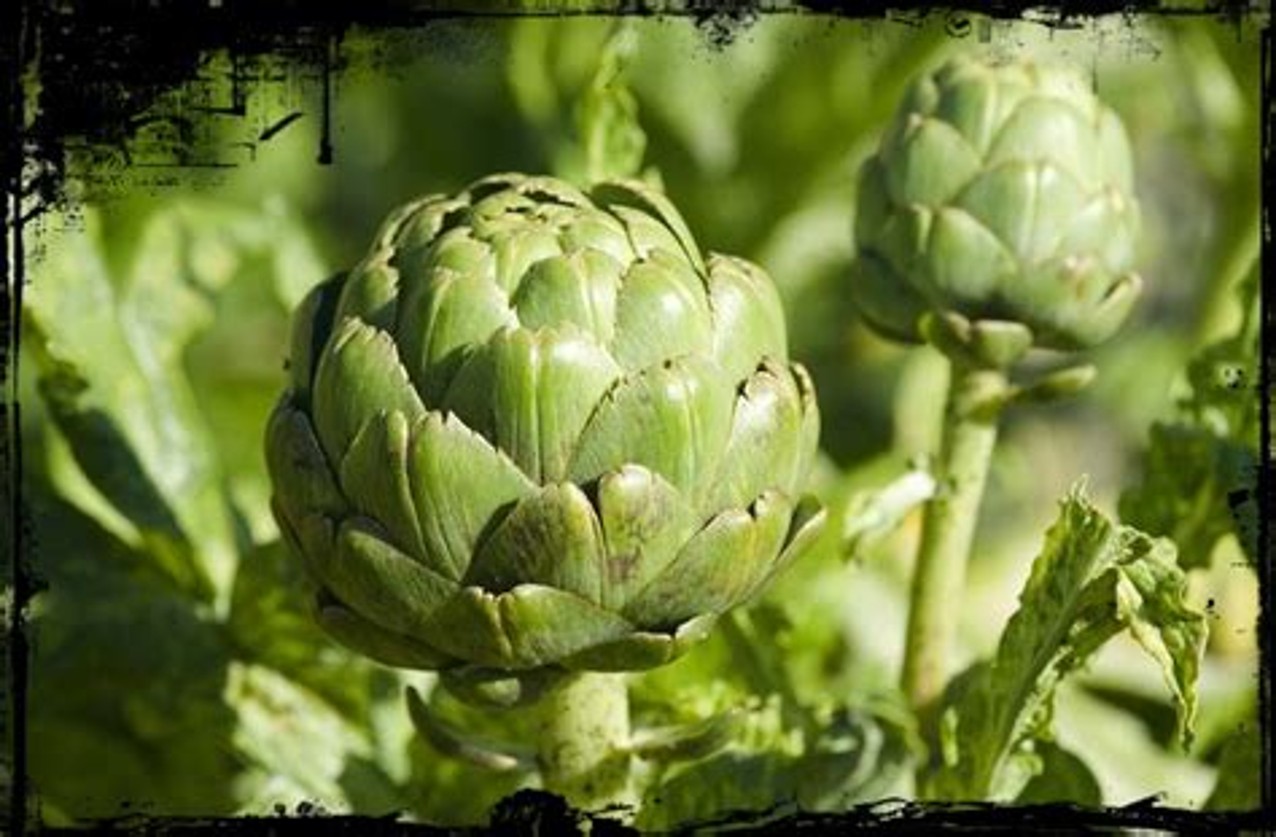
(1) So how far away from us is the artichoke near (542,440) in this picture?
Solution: approximately 78.5 cm
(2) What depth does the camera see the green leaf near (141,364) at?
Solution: approximately 104.8 cm
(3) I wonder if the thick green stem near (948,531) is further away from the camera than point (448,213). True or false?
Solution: true
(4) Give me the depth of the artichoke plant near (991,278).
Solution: approximately 90.2 cm
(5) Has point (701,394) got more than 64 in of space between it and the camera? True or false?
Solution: false
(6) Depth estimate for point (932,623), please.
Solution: approximately 95.6 cm
